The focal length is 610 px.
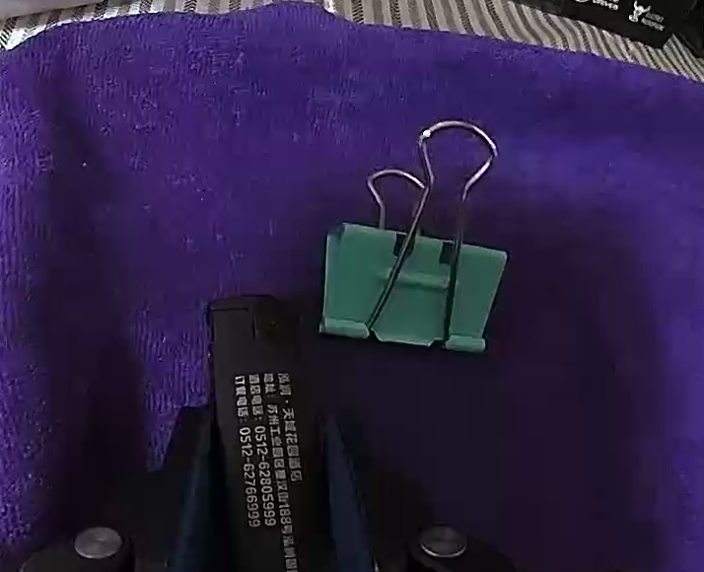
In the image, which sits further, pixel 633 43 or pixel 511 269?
pixel 633 43

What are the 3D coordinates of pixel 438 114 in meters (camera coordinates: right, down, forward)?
(0.026, -0.049, 0.169)

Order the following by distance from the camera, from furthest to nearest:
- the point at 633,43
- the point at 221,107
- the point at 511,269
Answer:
the point at 633,43, the point at 511,269, the point at 221,107

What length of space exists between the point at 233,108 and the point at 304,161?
0.024 metres

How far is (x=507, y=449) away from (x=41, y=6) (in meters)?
0.191

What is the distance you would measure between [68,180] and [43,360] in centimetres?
4.2

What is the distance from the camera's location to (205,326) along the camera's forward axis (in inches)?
5.34

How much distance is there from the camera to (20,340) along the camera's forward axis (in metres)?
0.097

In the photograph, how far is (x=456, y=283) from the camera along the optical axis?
142 millimetres

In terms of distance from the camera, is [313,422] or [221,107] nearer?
[313,422]

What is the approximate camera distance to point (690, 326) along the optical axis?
179 millimetres

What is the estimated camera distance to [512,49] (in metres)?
0.166

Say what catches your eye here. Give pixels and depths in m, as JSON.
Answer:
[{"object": "slim black bar", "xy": [258, 437], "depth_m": 0.113}, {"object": "purple towel", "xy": [128, 200], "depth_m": 0.134}]

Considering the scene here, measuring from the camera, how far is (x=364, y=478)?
0.324ft

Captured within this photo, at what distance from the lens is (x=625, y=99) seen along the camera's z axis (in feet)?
0.603

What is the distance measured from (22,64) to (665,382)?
0.643 ft

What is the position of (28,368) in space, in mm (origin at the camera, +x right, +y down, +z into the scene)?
(-58, 15, 97)

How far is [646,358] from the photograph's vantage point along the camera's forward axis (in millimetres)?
168
